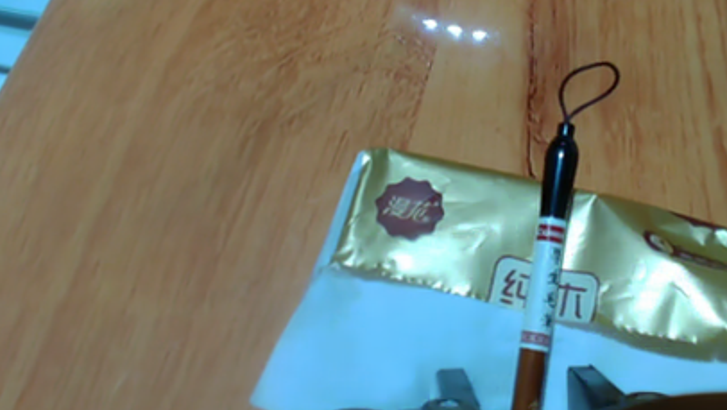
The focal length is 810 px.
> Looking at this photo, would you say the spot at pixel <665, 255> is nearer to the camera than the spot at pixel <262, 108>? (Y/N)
Y
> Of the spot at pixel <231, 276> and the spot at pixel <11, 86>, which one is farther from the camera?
the spot at pixel <11, 86>
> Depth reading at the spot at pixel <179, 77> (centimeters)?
about 32.3 cm
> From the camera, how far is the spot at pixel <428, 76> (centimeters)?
about 31.3 cm
